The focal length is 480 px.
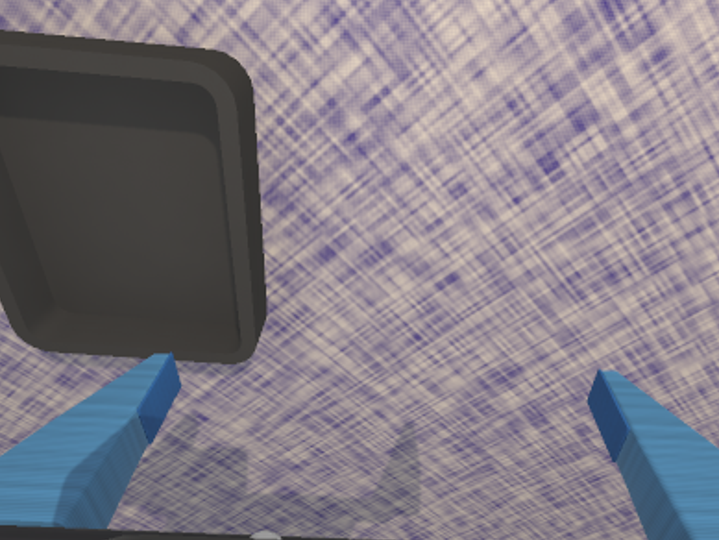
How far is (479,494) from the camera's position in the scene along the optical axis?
328mm

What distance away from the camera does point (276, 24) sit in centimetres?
17.5

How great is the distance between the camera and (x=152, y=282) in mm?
239

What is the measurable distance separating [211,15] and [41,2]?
0.198ft

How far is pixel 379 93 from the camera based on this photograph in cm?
18.6

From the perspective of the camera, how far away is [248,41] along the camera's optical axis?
0.587ft

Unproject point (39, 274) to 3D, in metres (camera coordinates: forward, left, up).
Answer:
(0.237, 0.151, -0.002)

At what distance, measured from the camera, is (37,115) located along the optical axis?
0.20 m

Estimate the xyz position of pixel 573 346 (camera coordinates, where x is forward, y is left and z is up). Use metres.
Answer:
(0.251, -0.116, -0.042)

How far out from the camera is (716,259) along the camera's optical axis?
8.52 inches

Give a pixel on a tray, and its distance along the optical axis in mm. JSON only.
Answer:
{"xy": [102, 187], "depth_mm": 213}

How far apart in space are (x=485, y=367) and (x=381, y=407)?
67 mm

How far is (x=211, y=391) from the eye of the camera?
28.4 cm
